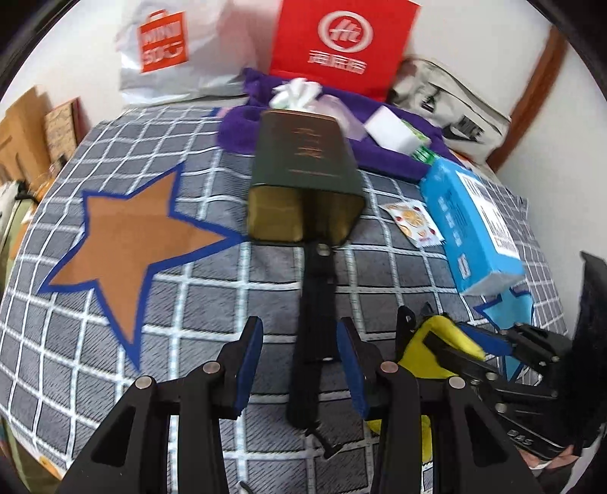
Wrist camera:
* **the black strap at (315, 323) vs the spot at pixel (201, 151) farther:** The spot at pixel (201, 151).
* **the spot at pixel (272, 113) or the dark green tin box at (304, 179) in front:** The dark green tin box at (304, 179).
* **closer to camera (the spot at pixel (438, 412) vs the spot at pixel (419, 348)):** The spot at pixel (438, 412).
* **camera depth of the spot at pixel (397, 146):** 0.263 m.
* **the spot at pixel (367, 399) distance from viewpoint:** 0.066 m.
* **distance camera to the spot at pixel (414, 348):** 0.151 m.
